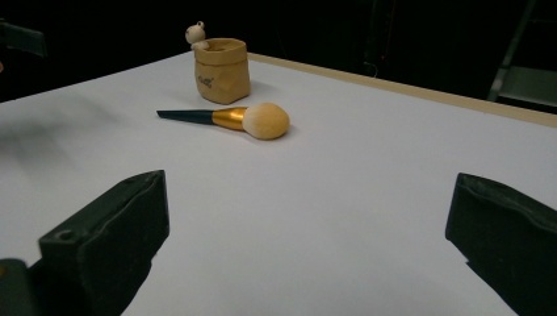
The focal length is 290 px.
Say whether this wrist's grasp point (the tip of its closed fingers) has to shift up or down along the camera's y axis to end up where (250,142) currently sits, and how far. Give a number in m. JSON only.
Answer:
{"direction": "up", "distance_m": 0.024}

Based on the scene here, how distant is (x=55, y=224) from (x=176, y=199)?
0.329 feet

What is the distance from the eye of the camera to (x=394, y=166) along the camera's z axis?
28.0 centimetres

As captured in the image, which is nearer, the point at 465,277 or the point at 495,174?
the point at 465,277

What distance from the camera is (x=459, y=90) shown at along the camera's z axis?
1.440 m

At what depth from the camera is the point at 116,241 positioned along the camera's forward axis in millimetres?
62

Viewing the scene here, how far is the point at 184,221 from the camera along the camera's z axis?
23.6 centimetres

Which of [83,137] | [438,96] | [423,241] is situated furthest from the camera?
[438,96]

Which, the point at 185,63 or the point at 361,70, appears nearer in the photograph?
the point at 185,63

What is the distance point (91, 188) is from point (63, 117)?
209 millimetres

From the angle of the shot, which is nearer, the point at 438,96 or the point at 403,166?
the point at 403,166

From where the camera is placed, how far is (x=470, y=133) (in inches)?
12.64

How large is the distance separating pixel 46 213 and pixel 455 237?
31.0cm

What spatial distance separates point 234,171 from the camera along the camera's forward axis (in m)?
0.288

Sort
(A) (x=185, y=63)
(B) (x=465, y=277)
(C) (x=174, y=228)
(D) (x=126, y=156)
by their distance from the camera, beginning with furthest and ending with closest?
(A) (x=185, y=63) → (D) (x=126, y=156) → (C) (x=174, y=228) → (B) (x=465, y=277)

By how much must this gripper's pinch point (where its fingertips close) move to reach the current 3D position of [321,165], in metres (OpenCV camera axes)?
(0.035, 0.001, 0.176)

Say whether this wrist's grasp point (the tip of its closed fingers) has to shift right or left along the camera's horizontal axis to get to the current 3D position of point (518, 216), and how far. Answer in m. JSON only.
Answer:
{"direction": "right", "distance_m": 0.045}

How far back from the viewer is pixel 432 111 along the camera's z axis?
36.9cm

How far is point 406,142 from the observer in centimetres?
31.2

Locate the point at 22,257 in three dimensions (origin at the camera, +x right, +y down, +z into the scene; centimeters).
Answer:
(-19.3, 7.5, 21.5)

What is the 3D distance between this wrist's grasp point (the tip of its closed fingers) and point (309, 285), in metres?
0.105

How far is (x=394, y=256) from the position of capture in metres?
0.198

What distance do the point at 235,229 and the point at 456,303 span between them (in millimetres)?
154

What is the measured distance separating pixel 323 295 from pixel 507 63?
64.67 inches

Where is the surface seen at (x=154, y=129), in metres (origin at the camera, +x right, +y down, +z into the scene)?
(-0.161, -0.036, 0.371)

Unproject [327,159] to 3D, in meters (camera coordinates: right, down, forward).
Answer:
(0.051, 0.002, 0.295)

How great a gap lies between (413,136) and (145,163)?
299 millimetres
